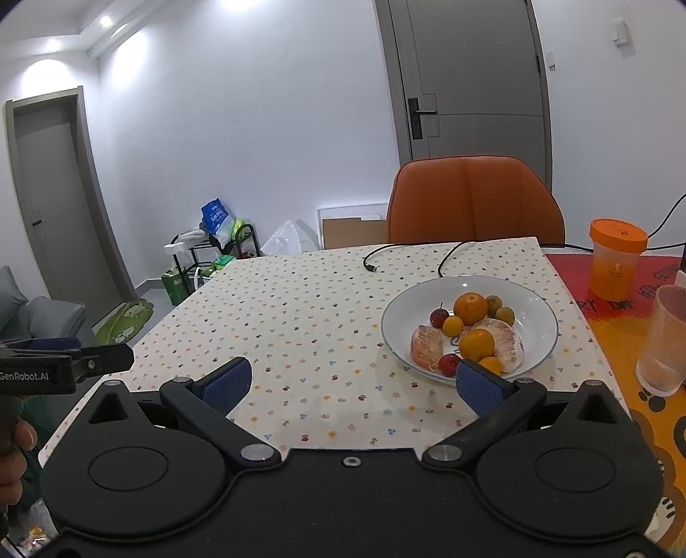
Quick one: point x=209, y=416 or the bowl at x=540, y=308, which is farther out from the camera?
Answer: the bowl at x=540, y=308
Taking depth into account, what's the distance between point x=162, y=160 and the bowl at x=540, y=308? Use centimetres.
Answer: 251.4 centimetres
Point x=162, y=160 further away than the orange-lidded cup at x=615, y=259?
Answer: yes
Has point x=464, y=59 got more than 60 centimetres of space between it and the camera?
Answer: yes
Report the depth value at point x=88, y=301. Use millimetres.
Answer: 2044 millimetres
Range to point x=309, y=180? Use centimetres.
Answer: 185.5 centimetres
